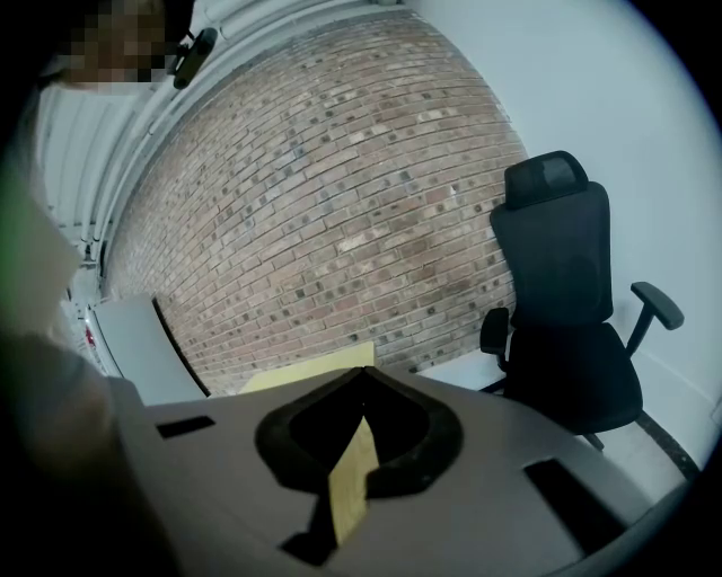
Let me know the depth of the spot at [431, 289]. Report lengths in mm.
718
Pick the farther one: the spot at [478, 147] or the spot at [221, 345].
spot at [221, 345]
How far is the spot at [443, 331] from the spot at [431, 289]? Report lengths in mm.
233
Tell me the distance from the viewpoint to the spot at [405, 280]. Report lengths in mm.
717
Depth of the spot at [443, 331] from the viewer? Report lengths in mm.
761
Determine the distance from the spot at [447, 274] to the spot at [478, 147]. Report lengths in mm.
614
